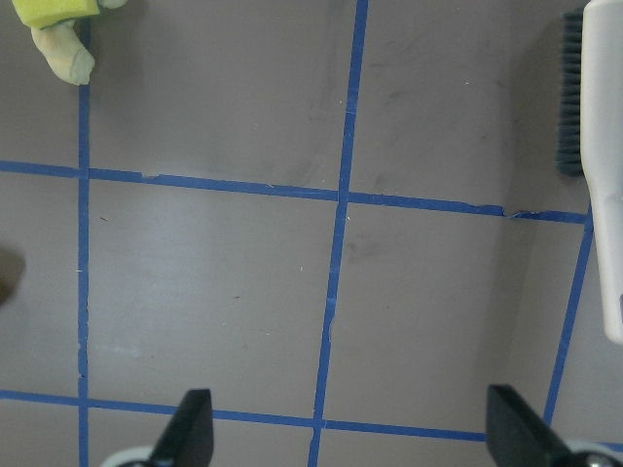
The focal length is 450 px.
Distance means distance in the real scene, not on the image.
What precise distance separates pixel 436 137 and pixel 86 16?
0.31 m

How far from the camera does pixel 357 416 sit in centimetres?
47.2

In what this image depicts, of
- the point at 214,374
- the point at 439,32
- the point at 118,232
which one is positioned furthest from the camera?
the point at 214,374

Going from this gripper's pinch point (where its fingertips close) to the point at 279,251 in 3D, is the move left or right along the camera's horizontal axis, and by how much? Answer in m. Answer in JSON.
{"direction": "left", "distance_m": 0.044}

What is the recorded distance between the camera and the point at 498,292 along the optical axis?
0.44 metres

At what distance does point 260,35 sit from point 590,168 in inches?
11.84

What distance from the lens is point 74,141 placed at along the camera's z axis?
0.42 meters

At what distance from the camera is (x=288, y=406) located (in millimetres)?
470

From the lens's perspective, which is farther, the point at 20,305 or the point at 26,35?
the point at 20,305

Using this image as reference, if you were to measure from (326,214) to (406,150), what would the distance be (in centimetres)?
9.5

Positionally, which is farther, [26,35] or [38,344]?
[38,344]

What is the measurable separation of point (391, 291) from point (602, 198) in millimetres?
195

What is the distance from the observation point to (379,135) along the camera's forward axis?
415 mm

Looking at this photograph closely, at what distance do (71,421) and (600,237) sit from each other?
53.6 cm

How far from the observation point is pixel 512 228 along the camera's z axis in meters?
0.43

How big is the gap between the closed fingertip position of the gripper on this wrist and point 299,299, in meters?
0.29

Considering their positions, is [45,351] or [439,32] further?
[45,351]

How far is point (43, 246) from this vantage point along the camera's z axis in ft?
1.44

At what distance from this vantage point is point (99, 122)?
1.363 feet

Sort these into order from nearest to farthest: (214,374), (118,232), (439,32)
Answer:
(439,32) → (118,232) → (214,374)

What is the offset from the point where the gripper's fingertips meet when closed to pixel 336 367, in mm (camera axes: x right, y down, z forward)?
(12, 77, 301)

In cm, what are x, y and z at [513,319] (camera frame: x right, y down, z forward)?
(19.9, 8.4, 44.9)

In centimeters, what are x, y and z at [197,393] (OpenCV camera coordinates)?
(-3.6, 4.9, 14.0)

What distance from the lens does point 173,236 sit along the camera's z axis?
0.44 metres

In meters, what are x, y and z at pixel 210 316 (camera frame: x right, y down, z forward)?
(-0.102, 0.082, 0.452)

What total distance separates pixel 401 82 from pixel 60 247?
35.9 centimetres

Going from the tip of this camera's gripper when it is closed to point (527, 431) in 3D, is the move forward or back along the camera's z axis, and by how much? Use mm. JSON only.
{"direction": "back", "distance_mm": 42}
